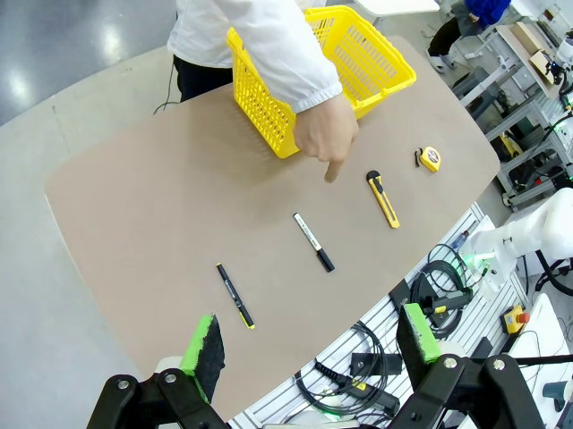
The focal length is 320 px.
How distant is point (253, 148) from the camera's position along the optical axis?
2.216 feet

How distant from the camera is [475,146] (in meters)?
0.91

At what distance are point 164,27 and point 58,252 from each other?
5.227ft

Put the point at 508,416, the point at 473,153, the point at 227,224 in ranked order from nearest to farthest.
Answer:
the point at 508,416 → the point at 227,224 → the point at 473,153

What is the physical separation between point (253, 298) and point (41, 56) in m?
2.16

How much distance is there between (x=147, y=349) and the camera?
1.646 ft

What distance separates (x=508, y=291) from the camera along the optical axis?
3.151 ft

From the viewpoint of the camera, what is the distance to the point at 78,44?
1600 mm

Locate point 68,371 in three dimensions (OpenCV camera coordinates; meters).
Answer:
(-0.974, 0.691, 1.106)

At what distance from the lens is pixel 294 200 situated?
2.184ft

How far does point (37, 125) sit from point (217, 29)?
148.1cm

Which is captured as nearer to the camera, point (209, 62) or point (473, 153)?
point (209, 62)

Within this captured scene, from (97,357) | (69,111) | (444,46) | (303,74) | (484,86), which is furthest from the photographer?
(444,46)

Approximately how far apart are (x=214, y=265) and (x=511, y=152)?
252.4cm

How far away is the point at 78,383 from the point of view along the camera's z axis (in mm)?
1103

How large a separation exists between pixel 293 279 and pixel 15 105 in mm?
1959

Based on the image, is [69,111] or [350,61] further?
[69,111]

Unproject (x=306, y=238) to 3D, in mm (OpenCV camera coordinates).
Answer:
(43, 41, 650)

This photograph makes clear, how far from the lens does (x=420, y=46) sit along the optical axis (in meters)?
2.57

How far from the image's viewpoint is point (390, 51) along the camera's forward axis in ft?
2.09

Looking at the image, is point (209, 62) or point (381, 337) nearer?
point (209, 62)

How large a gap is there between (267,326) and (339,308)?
0.15 meters

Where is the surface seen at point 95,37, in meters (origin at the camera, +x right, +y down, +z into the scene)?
(-1.266, -1.207, 1.654)
